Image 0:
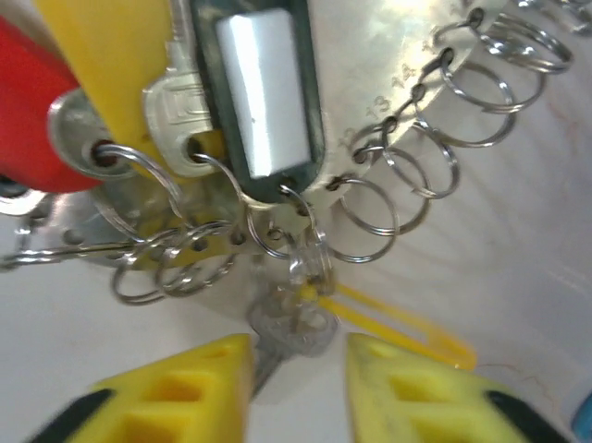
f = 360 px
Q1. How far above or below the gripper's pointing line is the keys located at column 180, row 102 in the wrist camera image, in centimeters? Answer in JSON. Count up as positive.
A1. {"up_cm": 6.2}

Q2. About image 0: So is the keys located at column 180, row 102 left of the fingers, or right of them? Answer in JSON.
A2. {"estimate": "left"}

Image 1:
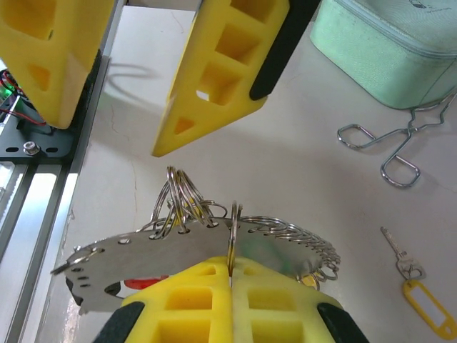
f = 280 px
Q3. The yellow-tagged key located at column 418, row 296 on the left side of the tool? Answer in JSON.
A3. {"estimate": false}

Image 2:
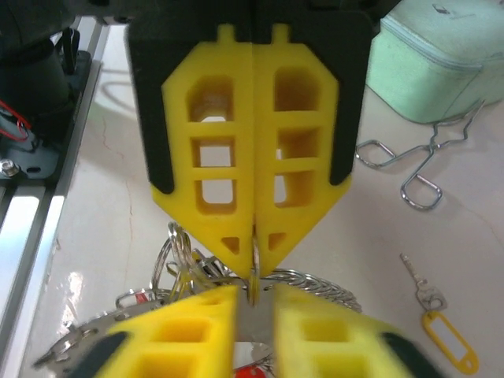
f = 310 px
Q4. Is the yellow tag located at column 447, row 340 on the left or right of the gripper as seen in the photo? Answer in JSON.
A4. {"estimate": "right"}

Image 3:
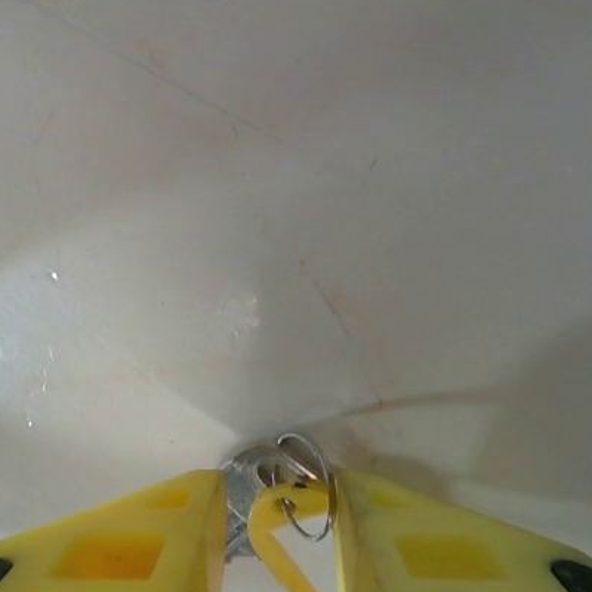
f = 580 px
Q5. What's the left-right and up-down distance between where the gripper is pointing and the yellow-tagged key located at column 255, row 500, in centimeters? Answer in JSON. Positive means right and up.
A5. {"right_cm": -0.5, "up_cm": -1.1}

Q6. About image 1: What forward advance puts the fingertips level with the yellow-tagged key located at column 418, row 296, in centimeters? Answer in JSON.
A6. {"estimate_cm": 9.6}

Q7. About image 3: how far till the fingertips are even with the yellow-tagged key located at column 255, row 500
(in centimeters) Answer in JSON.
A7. {"estimate_cm": 1.0}

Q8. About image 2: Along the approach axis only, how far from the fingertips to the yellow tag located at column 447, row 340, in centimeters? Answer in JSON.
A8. {"estimate_cm": 9.3}

